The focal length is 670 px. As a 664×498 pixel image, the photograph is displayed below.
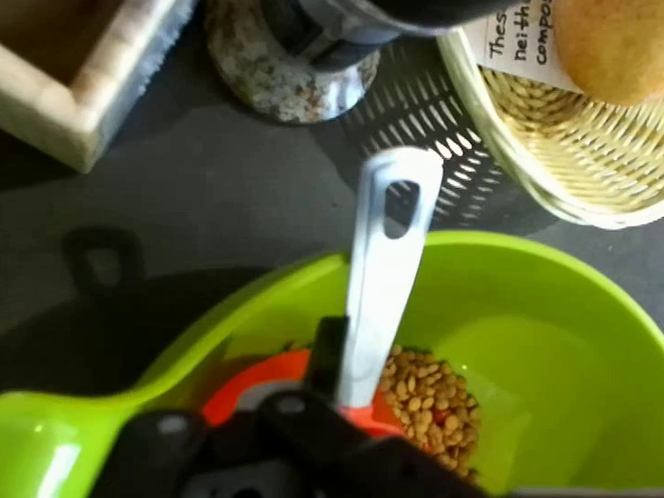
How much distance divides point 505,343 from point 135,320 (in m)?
0.126

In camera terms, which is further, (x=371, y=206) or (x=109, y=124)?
(x=109, y=124)

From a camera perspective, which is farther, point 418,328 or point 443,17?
point 418,328

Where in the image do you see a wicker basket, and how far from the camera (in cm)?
(619, 219), 22.5 cm

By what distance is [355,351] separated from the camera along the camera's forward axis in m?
0.150

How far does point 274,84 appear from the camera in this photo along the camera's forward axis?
22.0 centimetres

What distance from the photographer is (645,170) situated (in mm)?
250

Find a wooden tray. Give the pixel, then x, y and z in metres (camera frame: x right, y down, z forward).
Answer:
[10, 85], at (-0.059, -0.030, 0.132)

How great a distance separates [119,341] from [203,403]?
0.057 metres

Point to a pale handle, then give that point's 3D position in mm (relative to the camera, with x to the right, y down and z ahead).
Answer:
(391,265), at (14, 4, 149)

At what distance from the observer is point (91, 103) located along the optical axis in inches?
5.41

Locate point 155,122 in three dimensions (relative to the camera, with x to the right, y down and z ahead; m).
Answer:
(-0.056, -0.041, 0.226)

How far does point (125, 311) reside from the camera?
0.222 m

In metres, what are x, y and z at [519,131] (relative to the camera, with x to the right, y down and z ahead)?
(0.076, -0.048, 0.264)

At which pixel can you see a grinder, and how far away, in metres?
(291, 47), 0.196 metres

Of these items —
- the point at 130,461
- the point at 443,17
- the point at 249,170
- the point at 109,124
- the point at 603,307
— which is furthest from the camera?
the point at 249,170

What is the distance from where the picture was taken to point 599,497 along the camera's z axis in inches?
3.60

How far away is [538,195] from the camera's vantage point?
0.216 metres

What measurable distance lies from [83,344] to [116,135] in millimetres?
67

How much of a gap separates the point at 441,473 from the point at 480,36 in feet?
0.675

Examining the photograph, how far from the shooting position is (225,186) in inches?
9.14

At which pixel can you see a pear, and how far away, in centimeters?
(645, 38), 21.5 centimeters
